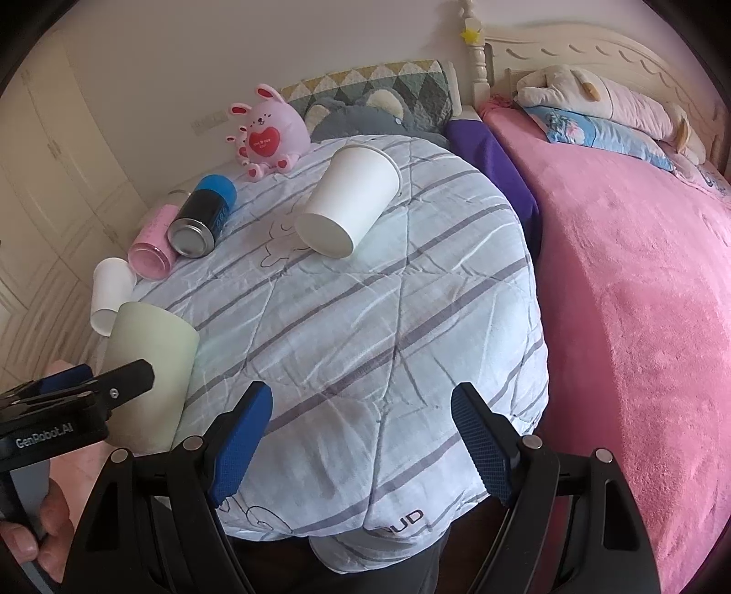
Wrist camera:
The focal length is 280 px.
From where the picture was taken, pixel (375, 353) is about 174 millimetres away.
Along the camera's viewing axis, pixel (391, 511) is 131 millimetres out.
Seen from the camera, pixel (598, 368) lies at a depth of 286 millimetres.
